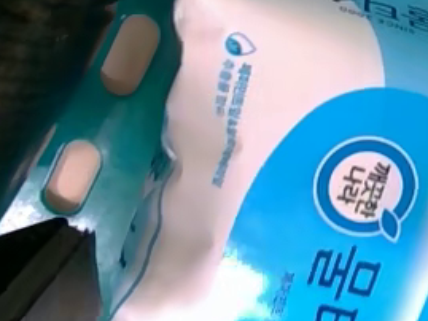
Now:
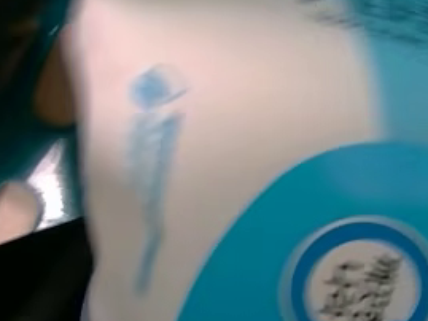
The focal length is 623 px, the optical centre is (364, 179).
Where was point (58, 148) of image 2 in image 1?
[119, 112]
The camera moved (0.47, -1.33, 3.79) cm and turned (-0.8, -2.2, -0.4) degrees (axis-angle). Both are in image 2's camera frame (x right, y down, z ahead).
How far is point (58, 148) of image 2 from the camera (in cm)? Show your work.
Match in image 1: (119, 112)
Lens distortion: small
With the camera's turn undone = (119, 112) rotated by (0.8, 2.2, 0.4) degrees = (146, 103)
Parallax in x = 146 - 58 = 88 px
Pixels from centre = 146 - 364 = -218 px
Depth = (focal length · move right - pixels from centre · move ahead) / parallax = (623 · 0.47 - (-218) · 3.79) / 88 = (292.81 - (-826.22)) / 88 = 1119.03 / 88 = 12.7 cm
